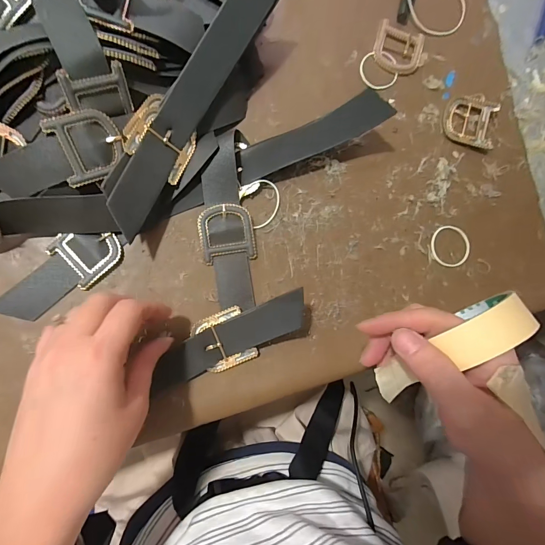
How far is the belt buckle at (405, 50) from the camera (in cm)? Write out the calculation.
Edges: (375, 40), (422, 60)
Real span ≈ 5.0 cm
Apparent span = √((422 − 375)² + (60 − 40)²) = 51 px
Focal length ≈ 330 px
Distance from the camera = focal length × real span / apparent span = 330 × 5.0 / 51 = 32.4 cm
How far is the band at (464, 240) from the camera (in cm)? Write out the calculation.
Edges: (449, 225), (449, 268)
Real span ≈ 4.2 cm
Apparent span = 268 − 225 = 43 px
Distance from the camera = focal length × real span / apparent span = 330 × 4.2 / 43 = 32.2 cm
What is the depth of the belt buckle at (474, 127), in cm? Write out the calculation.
Edges: (443, 115), (490, 124)
Real span ≈ 4.6 cm
Apparent span = √((490 − 443)² + (124 − 115)²) = 48 px
Distance from the camera = focal length × real span / apparent span = 330 × 4.6 / 48 = 31.6 cm
